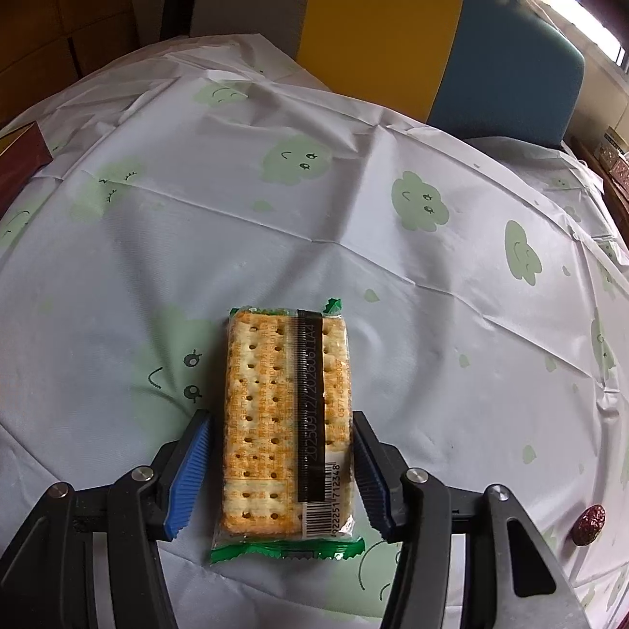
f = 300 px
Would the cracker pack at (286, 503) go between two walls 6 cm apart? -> Yes.
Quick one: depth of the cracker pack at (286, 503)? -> 9.1 cm.
